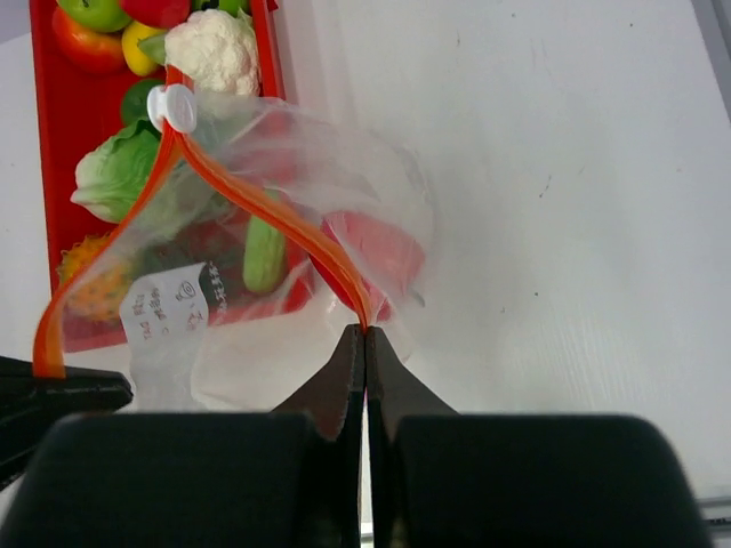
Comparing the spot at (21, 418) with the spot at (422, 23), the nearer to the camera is the spot at (21, 418).
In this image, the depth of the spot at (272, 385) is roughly 31.8 cm.
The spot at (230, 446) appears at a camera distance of 3.3 cm.
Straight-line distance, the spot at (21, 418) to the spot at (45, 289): 48.3 cm.
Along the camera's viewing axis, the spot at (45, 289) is 58.0 cm out.
